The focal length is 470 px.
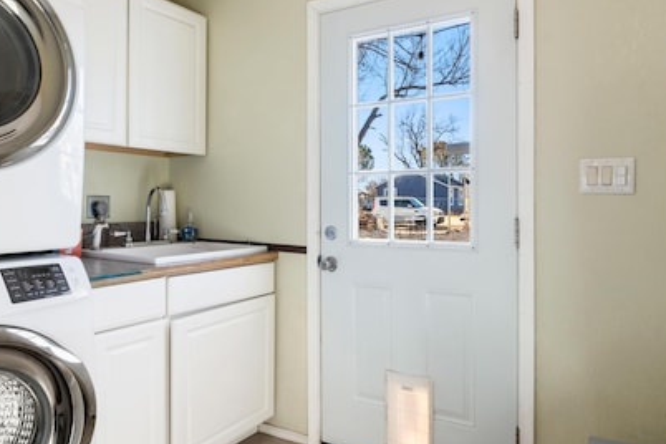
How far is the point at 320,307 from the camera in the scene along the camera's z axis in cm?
220

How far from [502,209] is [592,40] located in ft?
2.17

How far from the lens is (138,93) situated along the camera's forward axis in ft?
7.38

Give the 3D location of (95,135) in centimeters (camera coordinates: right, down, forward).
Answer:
(-101, -38, 210)

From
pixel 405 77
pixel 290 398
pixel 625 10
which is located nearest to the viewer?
pixel 625 10

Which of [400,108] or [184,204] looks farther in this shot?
[184,204]

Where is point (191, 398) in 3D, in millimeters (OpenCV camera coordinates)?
(-548, 693, 1941)

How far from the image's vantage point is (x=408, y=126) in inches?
75.9

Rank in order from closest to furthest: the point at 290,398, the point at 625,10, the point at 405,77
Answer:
the point at 625,10, the point at 405,77, the point at 290,398

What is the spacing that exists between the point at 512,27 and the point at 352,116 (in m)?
0.75

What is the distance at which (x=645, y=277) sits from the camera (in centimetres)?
148

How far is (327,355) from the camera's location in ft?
7.19

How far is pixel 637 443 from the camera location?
151 cm

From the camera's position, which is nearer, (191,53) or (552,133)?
(552,133)

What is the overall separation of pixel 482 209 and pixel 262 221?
111 cm

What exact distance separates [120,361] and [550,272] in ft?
5.05

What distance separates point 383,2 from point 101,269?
1.53m

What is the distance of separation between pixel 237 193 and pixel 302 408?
1.10 m

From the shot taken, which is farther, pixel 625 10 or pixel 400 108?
pixel 400 108

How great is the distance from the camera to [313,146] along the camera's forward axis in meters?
2.17

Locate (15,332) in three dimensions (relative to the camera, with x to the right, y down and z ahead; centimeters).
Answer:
(-74, 26, 119)

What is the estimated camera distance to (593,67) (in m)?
1.53

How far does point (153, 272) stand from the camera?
1781 mm
